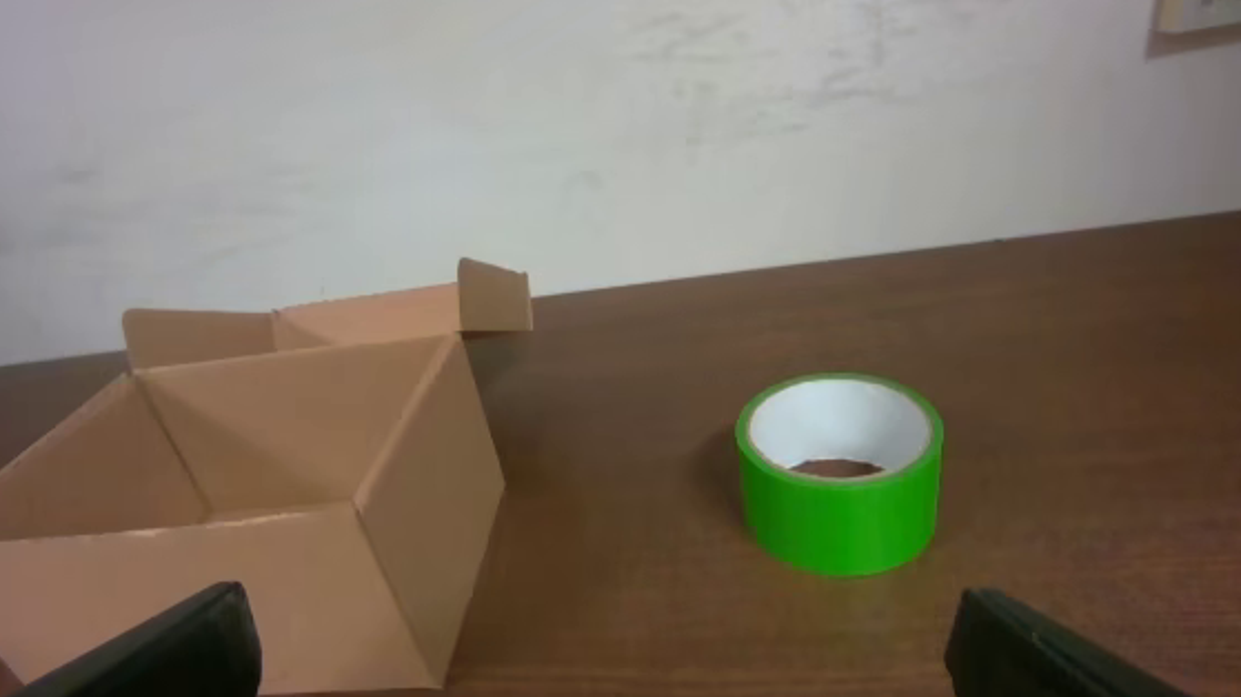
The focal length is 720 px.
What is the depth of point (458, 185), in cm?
60.2
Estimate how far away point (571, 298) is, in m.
0.626
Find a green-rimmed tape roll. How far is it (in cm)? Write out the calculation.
Location: (844, 527)
Endpoints: (742, 473), (937, 473)
Span in pixels = 937 - 742 = 195 px
Real span ≈ 8.0 cm
Distance from the camera = focal length × real span / span in pixels = 720 × 8.0 / 195 = 29.5 cm
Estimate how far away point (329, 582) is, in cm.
26.4
